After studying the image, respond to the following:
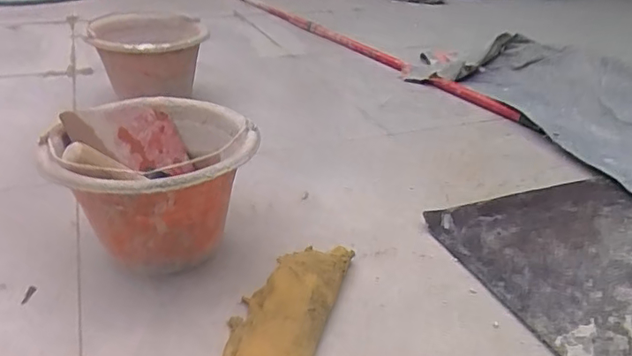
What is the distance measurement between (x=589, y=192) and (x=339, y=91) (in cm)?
59.1

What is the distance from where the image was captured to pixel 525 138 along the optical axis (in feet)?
3.48

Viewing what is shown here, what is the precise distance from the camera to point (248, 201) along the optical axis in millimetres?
804

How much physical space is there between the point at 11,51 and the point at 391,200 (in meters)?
1.15

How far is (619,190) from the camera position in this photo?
34.12 inches

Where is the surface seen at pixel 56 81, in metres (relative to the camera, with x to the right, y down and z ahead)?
(-0.591, -0.219, 1.181)

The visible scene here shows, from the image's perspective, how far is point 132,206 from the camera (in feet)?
1.81

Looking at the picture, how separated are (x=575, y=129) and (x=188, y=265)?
35.38 inches

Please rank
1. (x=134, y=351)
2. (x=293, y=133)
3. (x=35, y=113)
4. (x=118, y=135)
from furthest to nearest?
(x=35, y=113)
(x=293, y=133)
(x=118, y=135)
(x=134, y=351)

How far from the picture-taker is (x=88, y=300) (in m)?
0.59

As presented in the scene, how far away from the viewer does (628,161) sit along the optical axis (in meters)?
0.95

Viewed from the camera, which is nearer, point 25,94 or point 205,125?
point 205,125

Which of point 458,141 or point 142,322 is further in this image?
point 458,141

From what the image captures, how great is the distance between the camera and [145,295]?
61.1 cm

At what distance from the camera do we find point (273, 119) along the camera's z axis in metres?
1.02

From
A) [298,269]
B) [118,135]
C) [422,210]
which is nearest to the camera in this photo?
[298,269]

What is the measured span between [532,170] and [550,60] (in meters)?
0.74

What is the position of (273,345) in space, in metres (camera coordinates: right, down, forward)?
(-0.043, 0.170, 0.521)

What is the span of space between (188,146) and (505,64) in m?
1.17

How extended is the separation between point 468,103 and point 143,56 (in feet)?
2.34

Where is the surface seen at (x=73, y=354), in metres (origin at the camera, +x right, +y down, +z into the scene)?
(-0.249, 0.182, 0.528)

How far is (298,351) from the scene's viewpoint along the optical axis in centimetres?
51.7

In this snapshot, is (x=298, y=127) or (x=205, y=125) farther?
(x=298, y=127)
